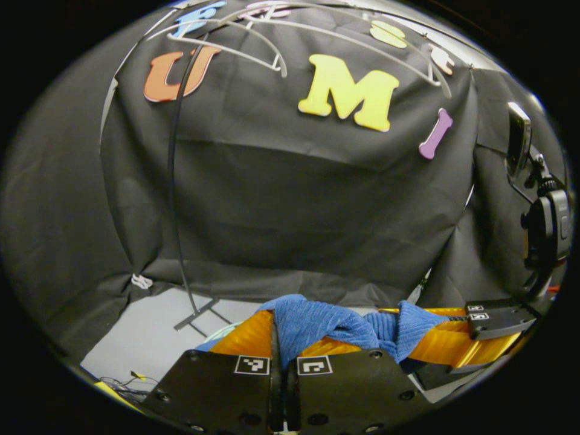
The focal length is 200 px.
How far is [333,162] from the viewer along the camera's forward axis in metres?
0.582

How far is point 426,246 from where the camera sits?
68.8cm

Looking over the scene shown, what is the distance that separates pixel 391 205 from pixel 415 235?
20.0 centimetres

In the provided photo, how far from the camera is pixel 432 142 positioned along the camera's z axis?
52.7 centimetres

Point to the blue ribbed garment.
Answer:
(324,326)

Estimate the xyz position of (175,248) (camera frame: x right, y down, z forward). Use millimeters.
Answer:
(-523, 160, 762)

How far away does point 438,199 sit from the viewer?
60.7cm

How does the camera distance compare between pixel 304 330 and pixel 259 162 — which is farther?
pixel 259 162

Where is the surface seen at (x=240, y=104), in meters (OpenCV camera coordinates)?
(-0.148, -0.387, 0.476)

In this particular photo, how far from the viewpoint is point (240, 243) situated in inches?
29.28

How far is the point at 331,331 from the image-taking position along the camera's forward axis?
0.304 feet

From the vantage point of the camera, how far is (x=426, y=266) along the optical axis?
71.8 cm

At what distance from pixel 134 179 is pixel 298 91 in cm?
68.9

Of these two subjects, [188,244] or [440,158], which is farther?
[188,244]

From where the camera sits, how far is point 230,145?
21.20 inches

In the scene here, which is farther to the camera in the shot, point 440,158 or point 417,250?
point 417,250

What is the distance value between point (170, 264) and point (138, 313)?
35.4cm

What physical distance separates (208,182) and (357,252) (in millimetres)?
687
